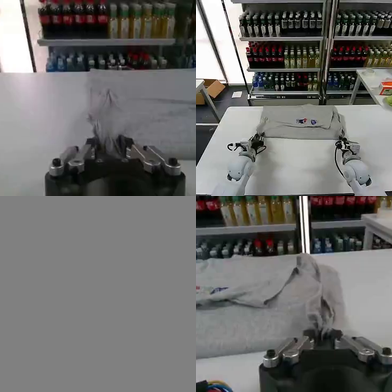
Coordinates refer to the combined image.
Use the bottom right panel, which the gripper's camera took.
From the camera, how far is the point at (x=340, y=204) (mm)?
It's about 1075 millimetres away.
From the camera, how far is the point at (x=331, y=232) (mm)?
It's about 1184 millimetres away.
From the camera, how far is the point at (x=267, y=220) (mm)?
It's about 1132 millimetres away.
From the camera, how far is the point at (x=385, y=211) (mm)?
It's about 807 millimetres away.
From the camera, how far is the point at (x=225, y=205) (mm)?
It's about 1071 millimetres away.
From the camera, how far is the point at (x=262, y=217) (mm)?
It's about 1119 millimetres away.
